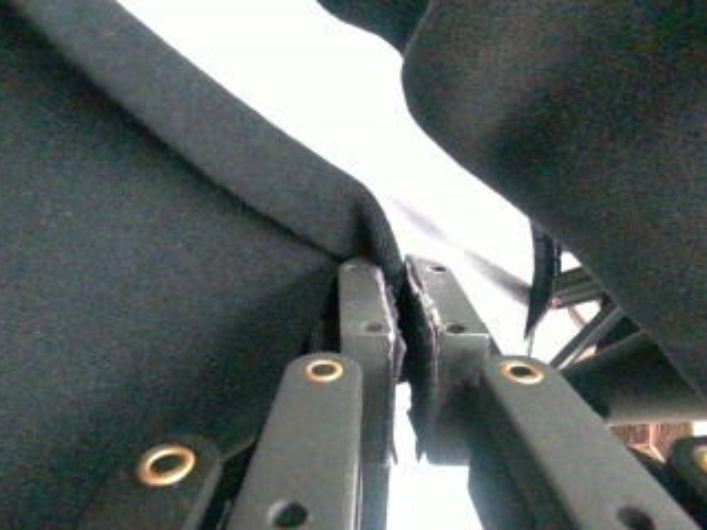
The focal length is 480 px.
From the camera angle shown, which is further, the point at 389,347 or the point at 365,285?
the point at 365,285

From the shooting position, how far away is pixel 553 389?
6.9 cm

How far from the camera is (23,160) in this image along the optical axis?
3.55 inches

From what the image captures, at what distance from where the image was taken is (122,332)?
0.308 ft

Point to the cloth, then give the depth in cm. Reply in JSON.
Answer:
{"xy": [80, 277], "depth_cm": 9.2}

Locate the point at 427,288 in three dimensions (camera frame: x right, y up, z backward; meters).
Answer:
(0.015, -0.005, -0.096)

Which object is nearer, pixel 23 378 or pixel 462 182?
pixel 23 378

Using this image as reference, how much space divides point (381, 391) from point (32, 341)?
6.3 centimetres

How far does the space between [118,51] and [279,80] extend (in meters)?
0.07

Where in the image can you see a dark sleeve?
(632, 166)

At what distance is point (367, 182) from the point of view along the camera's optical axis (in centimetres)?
17.5

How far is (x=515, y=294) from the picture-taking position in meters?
0.21

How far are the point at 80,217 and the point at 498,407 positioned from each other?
0.08 meters

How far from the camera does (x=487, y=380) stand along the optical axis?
72 mm

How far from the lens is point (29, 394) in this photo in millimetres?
84

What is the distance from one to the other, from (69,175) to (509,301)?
170 mm

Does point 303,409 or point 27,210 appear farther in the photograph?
point 27,210

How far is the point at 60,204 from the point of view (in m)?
0.09

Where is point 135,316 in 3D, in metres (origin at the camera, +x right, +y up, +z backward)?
(-0.044, -0.010, -0.096)
